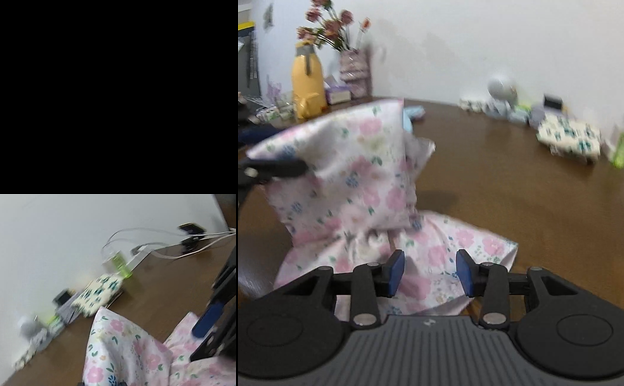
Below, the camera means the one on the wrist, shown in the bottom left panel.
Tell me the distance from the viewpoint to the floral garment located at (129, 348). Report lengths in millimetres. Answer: 183 millimetres from the camera.
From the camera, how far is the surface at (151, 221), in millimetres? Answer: The depth is 944 millimetres.
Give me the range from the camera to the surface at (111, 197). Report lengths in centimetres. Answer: About 85.8 centimetres from the camera.
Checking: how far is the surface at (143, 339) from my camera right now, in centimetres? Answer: It's roughly 20.3 centimetres from the lens.
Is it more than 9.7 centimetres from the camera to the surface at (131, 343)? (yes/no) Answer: Yes.
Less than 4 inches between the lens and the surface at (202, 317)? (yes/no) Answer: No.
